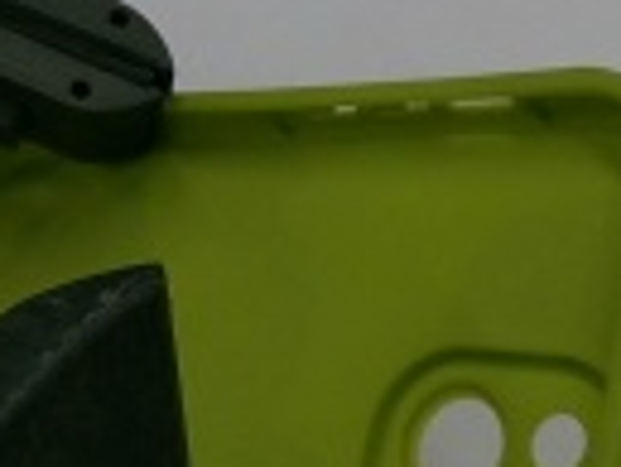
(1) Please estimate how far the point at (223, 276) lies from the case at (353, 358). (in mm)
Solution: Approx. 31 millimeters.
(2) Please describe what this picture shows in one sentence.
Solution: The picture shows a close view of a yellow-green phone case with rounded camera cutouts against a light grey background, with dark gripper parts at the left edge.
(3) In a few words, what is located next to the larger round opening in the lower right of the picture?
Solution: A smaller round opening
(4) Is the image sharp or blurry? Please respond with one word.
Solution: Blurry
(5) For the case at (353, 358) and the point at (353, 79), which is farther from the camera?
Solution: The point at (353, 79).
